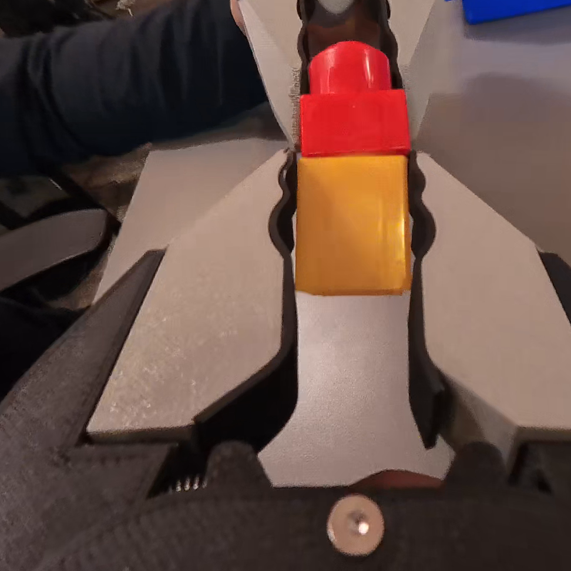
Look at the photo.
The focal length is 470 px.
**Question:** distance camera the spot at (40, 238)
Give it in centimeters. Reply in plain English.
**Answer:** Somewhere near 60.0 centimeters.

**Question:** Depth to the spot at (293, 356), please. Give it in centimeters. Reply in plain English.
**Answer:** About 8.0 centimeters from the camera.

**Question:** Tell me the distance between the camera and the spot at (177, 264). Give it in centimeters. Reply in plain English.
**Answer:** The spot at (177, 264) sits about 9.5 centimeters away.

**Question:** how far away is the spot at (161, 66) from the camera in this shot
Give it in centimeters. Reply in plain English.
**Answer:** 33.4 centimeters.

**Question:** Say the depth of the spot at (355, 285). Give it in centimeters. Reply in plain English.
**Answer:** 12.9 centimeters.

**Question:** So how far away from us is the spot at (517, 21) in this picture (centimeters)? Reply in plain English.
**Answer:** Close to 29.6 centimeters.

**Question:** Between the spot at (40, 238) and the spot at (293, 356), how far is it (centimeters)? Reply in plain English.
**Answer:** Around 59.7 centimeters, point to point.

